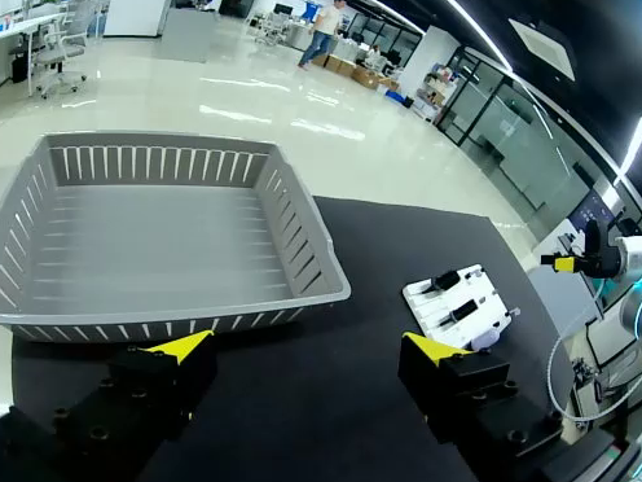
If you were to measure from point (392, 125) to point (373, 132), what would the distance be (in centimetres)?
87.4

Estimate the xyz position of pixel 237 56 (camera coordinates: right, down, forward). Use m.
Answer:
(-1.335, -2.966, 3.512)

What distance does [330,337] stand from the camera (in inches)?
11.34

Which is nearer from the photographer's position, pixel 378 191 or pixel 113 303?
pixel 113 303

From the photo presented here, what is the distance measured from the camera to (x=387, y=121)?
12.483 feet

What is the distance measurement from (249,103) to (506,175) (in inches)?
179.00

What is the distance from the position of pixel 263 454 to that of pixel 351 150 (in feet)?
8.316

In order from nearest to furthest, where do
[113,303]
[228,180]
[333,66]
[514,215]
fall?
[113,303] → [228,180] → [514,215] → [333,66]

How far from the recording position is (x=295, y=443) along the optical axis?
0.638 ft

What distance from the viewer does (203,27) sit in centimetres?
245.4

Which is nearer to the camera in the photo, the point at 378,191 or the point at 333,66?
the point at 378,191

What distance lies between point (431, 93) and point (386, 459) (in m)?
6.281

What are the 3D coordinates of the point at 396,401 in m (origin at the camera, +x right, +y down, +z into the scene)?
(0.086, 0.181, 0.263)

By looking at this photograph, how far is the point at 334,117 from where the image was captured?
2979 mm

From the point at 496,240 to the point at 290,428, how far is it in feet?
2.706

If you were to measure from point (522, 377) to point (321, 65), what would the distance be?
5.891 m

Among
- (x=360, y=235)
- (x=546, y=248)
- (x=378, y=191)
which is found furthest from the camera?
(x=546, y=248)

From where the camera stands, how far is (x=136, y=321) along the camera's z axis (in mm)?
146

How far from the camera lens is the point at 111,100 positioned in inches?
63.20

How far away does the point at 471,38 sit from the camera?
362.6cm

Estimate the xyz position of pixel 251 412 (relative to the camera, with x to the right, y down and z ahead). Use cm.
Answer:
(-6.0, 15.1, 20.0)

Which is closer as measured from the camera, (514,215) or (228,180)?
(228,180)

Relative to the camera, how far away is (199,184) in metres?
0.354
